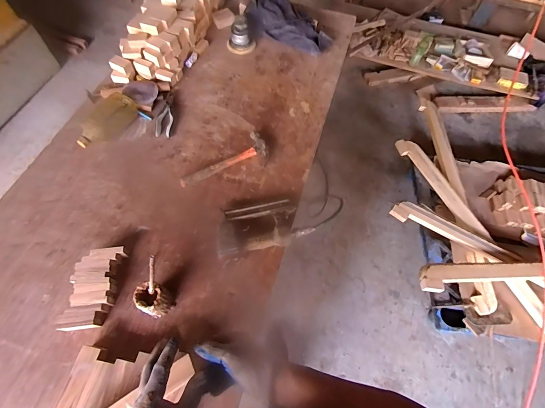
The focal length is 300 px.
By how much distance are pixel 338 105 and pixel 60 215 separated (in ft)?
5.50

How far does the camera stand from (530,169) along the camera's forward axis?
172.6 centimetres

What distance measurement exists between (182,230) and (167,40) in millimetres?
691

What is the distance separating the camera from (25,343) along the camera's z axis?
2.264ft

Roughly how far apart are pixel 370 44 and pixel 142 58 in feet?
5.27

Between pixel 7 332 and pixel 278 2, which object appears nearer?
pixel 7 332

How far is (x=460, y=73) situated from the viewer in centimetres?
205.3

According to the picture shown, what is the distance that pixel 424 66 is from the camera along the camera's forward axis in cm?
207.3

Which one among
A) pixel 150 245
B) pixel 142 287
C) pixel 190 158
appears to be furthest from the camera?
pixel 190 158

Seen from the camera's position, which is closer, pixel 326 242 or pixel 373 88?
pixel 326 242

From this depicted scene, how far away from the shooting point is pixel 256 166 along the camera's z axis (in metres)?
0.94

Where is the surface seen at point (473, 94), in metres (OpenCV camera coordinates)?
(1.414, -0.771, 2.085)

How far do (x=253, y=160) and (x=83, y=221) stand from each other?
20.42 inches

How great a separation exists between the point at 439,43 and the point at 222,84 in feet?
5.97

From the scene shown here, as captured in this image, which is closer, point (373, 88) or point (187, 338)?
point (187, 338)

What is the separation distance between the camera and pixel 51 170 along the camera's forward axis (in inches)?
34.99

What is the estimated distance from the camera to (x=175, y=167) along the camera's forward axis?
931 millimetres

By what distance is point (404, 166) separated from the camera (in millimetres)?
1838

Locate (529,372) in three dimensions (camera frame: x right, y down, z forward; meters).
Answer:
(1.137, 0.747, 1.312)

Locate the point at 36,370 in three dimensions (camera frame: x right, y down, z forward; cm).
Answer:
(-53.0, 37.5, 66.8)

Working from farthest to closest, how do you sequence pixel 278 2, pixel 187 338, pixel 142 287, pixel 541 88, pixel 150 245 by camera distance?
pixel 541 88
pixel 278 2
pixel 150 245
pixel 142 287
pixel 187 338

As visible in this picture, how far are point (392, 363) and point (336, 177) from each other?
3.302 ft

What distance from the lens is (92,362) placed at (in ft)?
2.12
